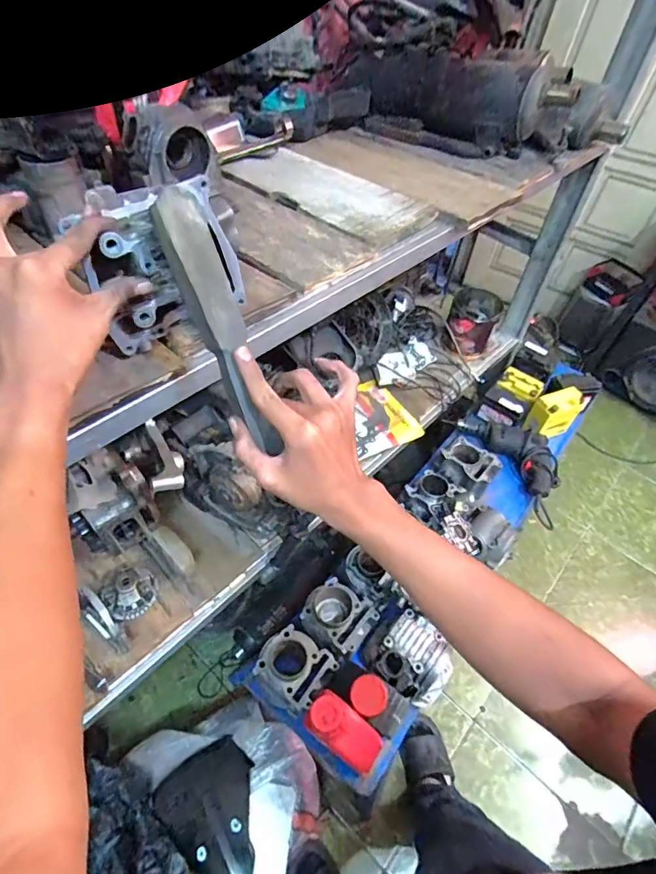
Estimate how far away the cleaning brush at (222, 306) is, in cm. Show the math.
Edges: (167, 186), (263, 452)
Real size across the view ~ 22.3 cm
Apparent size = sqrt((263 - 167)**2 + (452 - 186)**2) = 283 px
Focal length ~ 460 px
Distance = focal length * real size / apparent size = 460 * 22.3 / 283 = 36.2 cm
